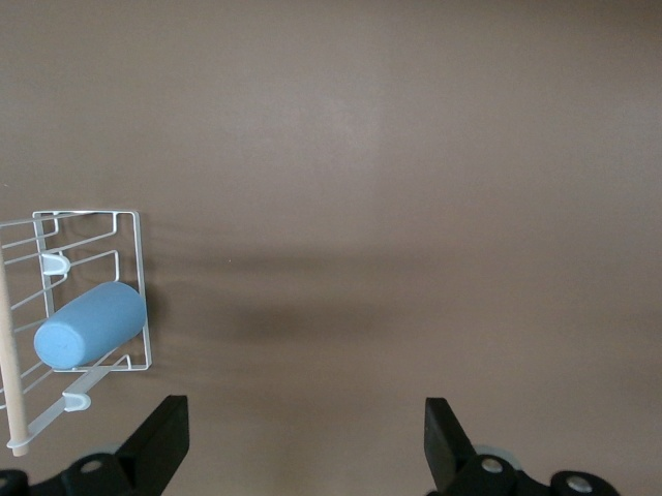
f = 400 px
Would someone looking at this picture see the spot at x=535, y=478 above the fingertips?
no

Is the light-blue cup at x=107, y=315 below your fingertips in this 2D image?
no

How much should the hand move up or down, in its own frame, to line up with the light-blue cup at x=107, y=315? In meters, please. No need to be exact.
down: 0.03m

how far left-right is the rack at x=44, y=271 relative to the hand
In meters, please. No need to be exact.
left: 0.28m

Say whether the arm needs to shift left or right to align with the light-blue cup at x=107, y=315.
left

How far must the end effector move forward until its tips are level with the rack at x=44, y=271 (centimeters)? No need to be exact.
23cm

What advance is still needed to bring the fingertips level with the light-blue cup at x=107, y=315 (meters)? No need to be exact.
0.28m

